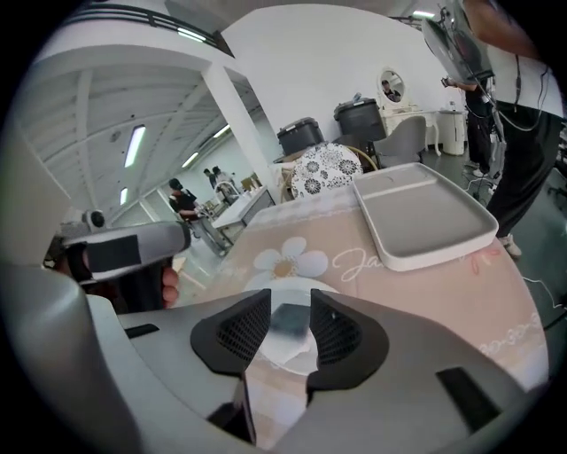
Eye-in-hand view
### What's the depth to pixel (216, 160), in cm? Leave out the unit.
422.6

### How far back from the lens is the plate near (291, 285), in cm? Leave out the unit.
20.0

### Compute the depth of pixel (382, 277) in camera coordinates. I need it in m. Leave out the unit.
0.157

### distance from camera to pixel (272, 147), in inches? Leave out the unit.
145.3

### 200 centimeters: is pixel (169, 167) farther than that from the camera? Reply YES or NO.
YES

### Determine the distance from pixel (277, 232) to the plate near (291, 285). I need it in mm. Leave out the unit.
184

